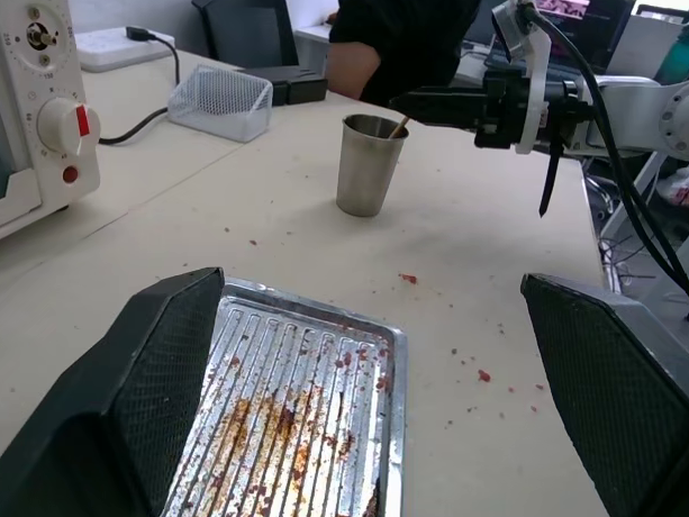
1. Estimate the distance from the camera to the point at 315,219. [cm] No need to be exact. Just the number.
42
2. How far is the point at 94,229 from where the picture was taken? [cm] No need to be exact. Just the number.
36
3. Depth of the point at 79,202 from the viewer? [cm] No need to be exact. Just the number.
38
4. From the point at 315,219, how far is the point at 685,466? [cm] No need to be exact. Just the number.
38
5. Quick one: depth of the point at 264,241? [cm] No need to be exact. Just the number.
38
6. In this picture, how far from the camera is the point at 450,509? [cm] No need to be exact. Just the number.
21
